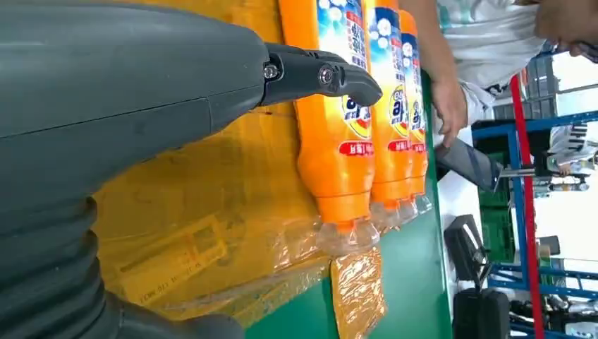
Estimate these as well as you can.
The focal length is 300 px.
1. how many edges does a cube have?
a cube has 12 edges.
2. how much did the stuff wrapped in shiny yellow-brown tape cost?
i can't tell what it cost, since no price can be read from the photo.
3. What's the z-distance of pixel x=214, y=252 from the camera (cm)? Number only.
23.9
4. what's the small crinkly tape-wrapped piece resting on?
the green tabletop
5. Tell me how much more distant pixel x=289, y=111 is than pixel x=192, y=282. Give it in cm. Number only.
10.2
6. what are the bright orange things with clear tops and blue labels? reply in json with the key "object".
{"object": "bottles"}
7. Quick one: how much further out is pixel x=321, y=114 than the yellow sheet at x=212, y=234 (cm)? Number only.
4.2
